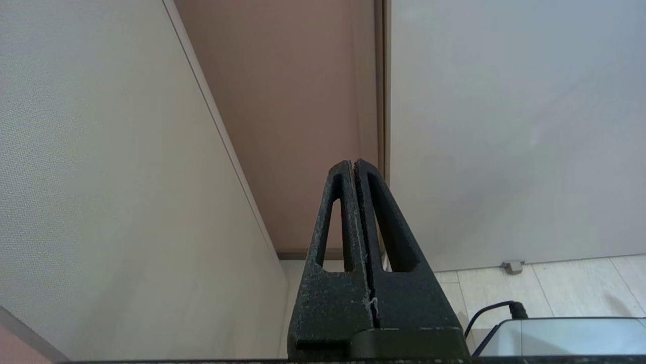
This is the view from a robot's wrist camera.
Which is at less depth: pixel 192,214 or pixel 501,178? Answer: Pixel 192,214 sits closer.
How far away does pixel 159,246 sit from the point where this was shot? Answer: It's roughly 396mm from the lens.
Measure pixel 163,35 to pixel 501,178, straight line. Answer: Roughly 620mm.
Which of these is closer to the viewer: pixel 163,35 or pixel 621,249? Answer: Closer: pixel 163,35
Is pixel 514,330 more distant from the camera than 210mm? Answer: Yes.
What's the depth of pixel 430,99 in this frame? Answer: Looks like 530mm.
